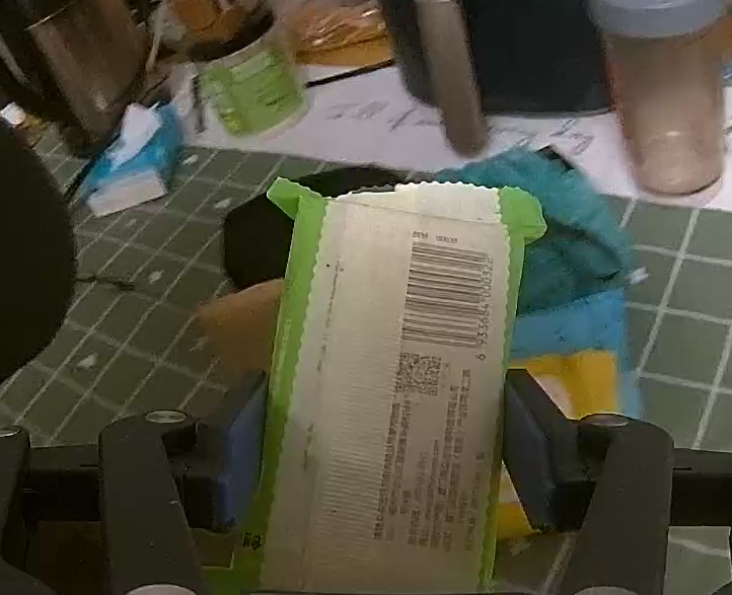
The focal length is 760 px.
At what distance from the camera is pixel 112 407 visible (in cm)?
53.1

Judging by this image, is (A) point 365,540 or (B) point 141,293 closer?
(A) point 365,540

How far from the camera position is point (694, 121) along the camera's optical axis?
42.9 cm

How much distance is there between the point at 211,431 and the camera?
0.113 metres

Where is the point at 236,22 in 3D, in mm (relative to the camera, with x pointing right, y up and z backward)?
(-116, 241, -637)

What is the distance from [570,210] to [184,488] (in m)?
0.334

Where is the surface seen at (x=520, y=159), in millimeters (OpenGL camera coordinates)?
(86, 76, -412)

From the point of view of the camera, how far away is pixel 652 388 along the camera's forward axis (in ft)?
1.315

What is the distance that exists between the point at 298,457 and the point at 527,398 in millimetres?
42

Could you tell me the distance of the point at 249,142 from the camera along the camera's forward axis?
0.717 metres

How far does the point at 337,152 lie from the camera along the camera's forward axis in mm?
657

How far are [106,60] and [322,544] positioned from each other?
0.749 metres

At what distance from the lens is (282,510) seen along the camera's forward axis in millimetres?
132

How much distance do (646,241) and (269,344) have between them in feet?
0.816

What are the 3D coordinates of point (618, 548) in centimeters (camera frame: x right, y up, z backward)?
(2.6, -2.7, -7.3)

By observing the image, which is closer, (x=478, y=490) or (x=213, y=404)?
(x=478, y=490)

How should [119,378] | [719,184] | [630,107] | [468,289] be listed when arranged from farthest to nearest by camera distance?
[119,378]
[719,184]
[630,107]
[468,289]

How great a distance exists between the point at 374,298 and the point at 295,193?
2.9 centimetres

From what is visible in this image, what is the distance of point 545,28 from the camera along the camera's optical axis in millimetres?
516

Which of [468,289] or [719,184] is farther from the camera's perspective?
[719,184]

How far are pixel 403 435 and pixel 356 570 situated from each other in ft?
0.085

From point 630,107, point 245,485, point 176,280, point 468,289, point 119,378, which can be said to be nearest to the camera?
point 245,485

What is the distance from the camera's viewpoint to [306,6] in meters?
0.802
